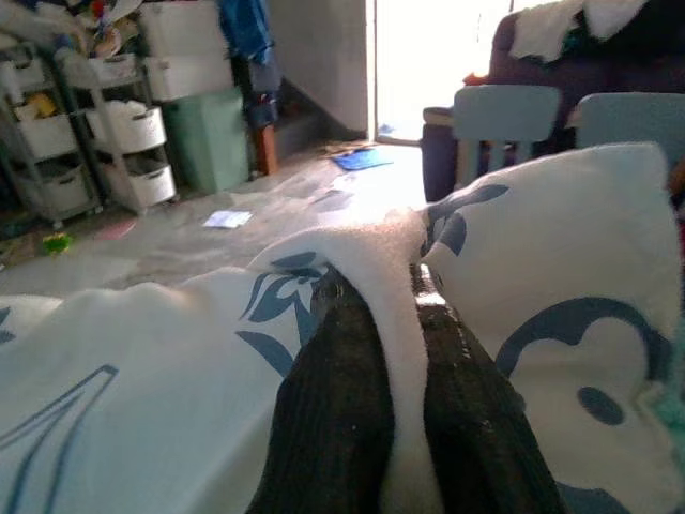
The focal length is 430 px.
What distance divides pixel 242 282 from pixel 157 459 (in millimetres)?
53

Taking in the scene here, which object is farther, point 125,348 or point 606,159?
point 125,348

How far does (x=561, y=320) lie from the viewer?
0.098 meters

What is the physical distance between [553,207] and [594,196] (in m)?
0.010

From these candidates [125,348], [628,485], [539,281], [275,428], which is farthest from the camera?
[125,348]

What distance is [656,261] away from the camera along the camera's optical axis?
0.329 feet

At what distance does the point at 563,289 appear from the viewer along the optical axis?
10.1 cm

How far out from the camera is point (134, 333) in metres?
0.135

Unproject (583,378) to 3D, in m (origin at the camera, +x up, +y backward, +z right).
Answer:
(-0.028, -0.093, 0.053)

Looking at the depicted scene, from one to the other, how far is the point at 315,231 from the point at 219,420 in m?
0.048

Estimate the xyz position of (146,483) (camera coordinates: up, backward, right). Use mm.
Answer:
(-49, -92, -41)

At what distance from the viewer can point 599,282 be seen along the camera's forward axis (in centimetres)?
10.1

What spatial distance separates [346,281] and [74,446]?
8.3cm

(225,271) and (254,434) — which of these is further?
(225,271)

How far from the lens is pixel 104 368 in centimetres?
12.7

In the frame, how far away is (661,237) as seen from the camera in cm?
10.1

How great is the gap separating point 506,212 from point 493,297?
0.93 inches

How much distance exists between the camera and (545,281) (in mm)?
102

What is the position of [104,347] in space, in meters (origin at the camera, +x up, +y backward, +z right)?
(-0.030, -0.136, -0.074)

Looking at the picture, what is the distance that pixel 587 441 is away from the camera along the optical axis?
85 millimetres

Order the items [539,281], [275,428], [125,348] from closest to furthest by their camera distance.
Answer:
[275,428] → [539,281] → [125,348]

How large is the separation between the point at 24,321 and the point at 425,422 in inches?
6.33

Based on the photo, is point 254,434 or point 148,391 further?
point 148,391
